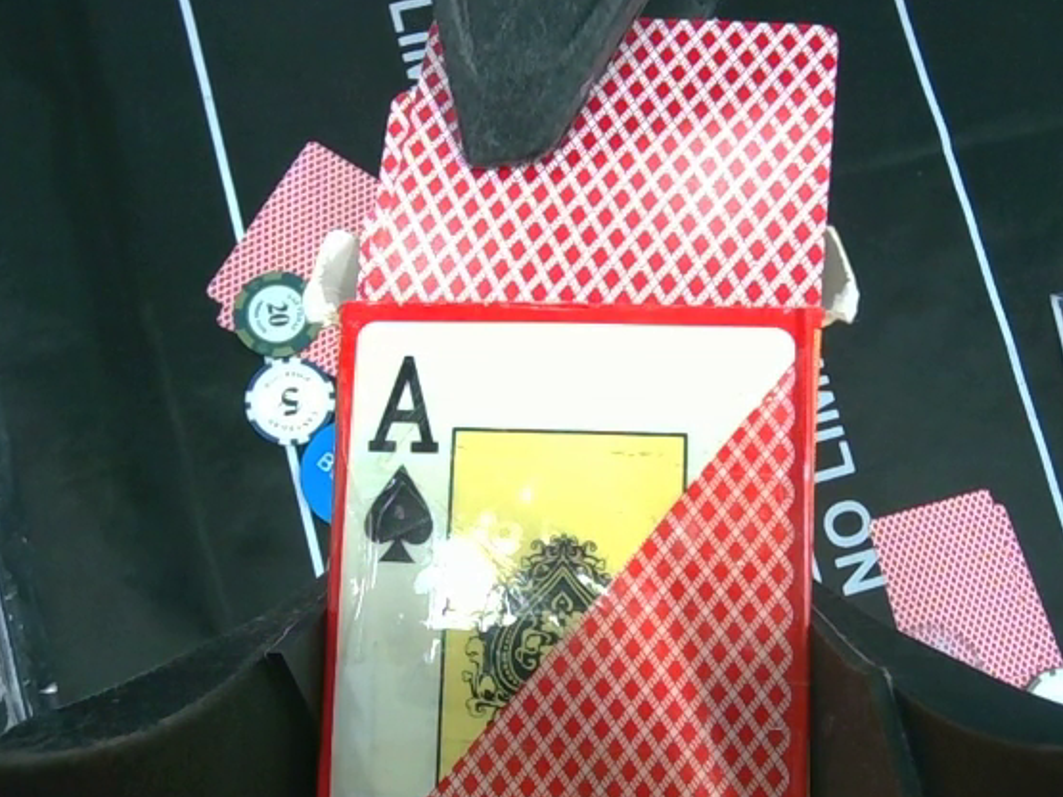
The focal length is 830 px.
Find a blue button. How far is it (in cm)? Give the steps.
Pixel: (315, 449)
Endpoints: (314, 513), (319, 431)
Apparent size = sqrt((319 - 314)^2 + (513 - 431)^2) = 82 px
Actual size: about 3.7 cm
Depth = focal length * actual size / apparent size = 830 * 3.7 / 82 = 37.5 cm
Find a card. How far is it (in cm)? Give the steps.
Pixel: (533, 426)
Endpoints: (341, 439), (576, 633)
Apparent size = sqrt((576 - 341)^2 + (633 - 439)^2) = 305 px
Actual size: about 4.1 cm
Depth = focal length * actual size / apparent size = 830 * 4.1 / 305 = 11.2 cm
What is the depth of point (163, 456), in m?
0.370
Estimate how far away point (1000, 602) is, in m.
0.389
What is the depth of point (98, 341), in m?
0.373
